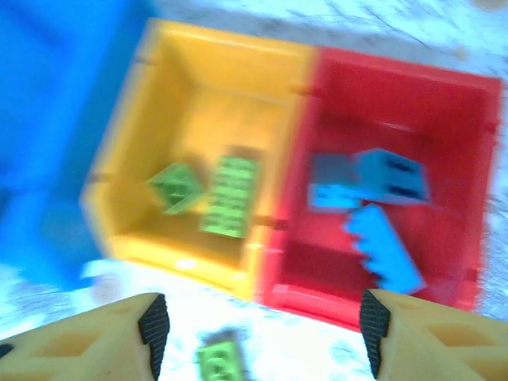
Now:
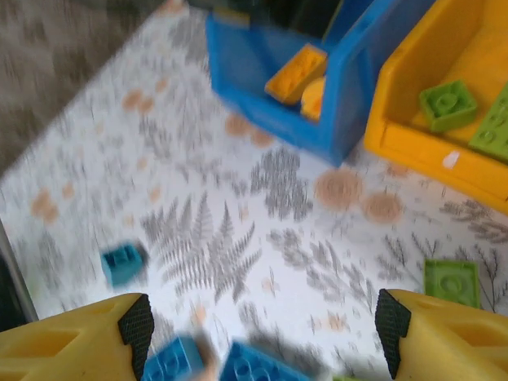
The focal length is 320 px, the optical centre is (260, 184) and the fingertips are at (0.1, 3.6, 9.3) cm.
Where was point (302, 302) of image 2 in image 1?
out of view
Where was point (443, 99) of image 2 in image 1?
[170, 185]
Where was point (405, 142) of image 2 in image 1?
[142, 253]
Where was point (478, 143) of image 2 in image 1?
[208, 228]
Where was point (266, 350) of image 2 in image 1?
out of view
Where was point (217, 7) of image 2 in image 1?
out of view
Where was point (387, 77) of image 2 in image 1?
[100, 204]
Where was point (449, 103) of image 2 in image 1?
[178, 187]
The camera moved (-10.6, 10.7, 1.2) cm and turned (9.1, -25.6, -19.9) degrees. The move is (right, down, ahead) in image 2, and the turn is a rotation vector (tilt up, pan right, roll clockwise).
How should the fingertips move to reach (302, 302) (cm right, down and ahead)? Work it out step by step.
Same point in image 1: out of view, so can't triangulate
Estimated depth ≈ 25.2 cm
Right of the camera = (x − centre x) × depth / focal length = (302 − 260) × 25.2 / 320 = 3.3 cm
Down from the camera = (y − centre y) × depth / focal length = (302 − 184) × 25.2 / 320 = 9.3 cm
Offset = (right, down, depth) − fingertips = (3.3, 9.3, 25.2) − (0.1, 3.6, 9.3) = (3.2, 5.7, 15.9) cm
Between the fingers? no
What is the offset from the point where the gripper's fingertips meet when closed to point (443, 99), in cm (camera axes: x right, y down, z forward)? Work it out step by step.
Same point in image 1: (170, 185)
Lens distortion: small
Without the rotation = (170, 185) rotated by (-9.1, 25.6, 19.9) degrees = (309, 230)
Disparity in x = 309 − 443 = -134 px
Pixels from centre = 309 − 260 = 49 px
Depth = (focal length × move right − pixels from centre × move ahead) / disparity = (320 × (-10.6) − 49 × 1.2) / (-134) = (-3392 − 58.8) / (-134) = -3450.8 / (-134) = 25.8 cm
Right of the camera ≈ 15.0 cm
Down from the camera ≈ -7.0 cm
Offset = (right, down, depth) − fingertips = (15.0, -7.0, 25.8) − (0.1, 3.6, 9.3) = (14.9, -10.6, 16.5) cm
Between the fingers? no
